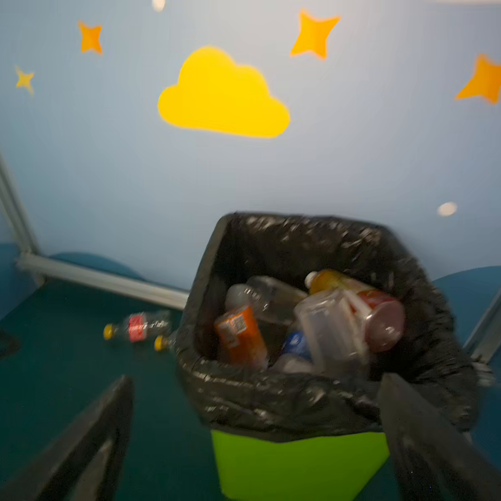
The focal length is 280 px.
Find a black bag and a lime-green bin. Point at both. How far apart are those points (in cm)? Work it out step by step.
Black bag: at (261, 404), depth ≈ 25.6 cm
Lime-green bin: at (317, 468), depth ≈ 38.2 cm
Offset in the image plane ≈ 17.5 cm
Depth offset = 38.2 - 25.6 = 12.6 cm
Straight-line distance = sqrt(offset in the image plane^2 + depth offset^2) = sqrt(17.5^2 + 12.6^2) = 21.6 cm
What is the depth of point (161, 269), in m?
0.76
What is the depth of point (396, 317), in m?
0.36
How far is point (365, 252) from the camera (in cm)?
48.3
